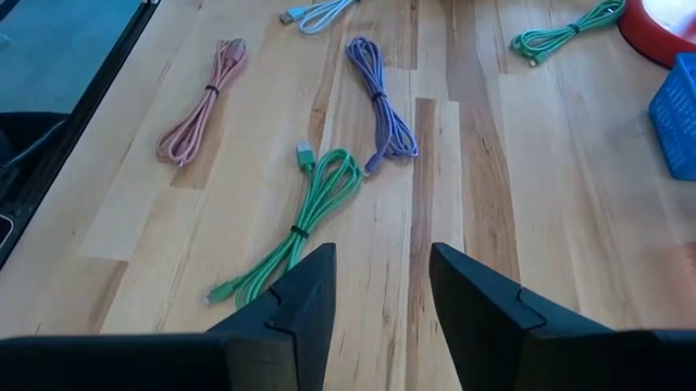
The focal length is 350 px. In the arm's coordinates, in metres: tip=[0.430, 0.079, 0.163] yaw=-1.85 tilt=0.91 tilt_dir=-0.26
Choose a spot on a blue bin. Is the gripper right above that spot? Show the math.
Blue bin: pixel (672, 104)
Going straight down, the gripper lands at: (372, 343)
Offset right in the picture ≈ 0.283 m
Offset up in the picture ≈ 0.203 m
Picture right, in the arm's axes = (cos(yaw), sin(yaw)) = (cos(-1.85), sin(-1.85)) = (-0.276, -0.961)
Picture up, in the arm's axes = (-sin(yaw), cos(yaw)) = (0.961, -0.276)
Move = offset right · picture right + offset up · picture up = 0.283 · (-0.276, -0.961) + 0.203 · (0.961, -0.276) = (0.117, -0.328) m
Target = tip + move = (0.430, 0.079) + (0.117, -0.328) = (0.547, -0.249) m
Distance to move = √(0.117² + (-0.328)²) = 0.348 m
Lined up (within 0.02 m)? 0.348 ≥ 0.02, so no
